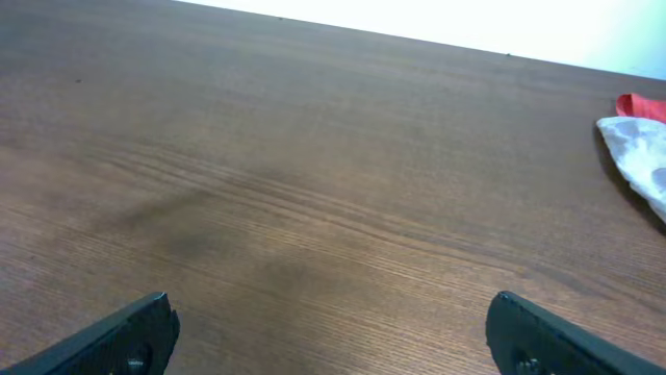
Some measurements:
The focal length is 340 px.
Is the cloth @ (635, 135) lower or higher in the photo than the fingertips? higher
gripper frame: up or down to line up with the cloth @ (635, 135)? down
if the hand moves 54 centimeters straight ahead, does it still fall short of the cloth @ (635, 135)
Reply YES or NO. NO
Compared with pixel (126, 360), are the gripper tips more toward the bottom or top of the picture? top
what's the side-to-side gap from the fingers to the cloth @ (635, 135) 31.1 centimeters to the right
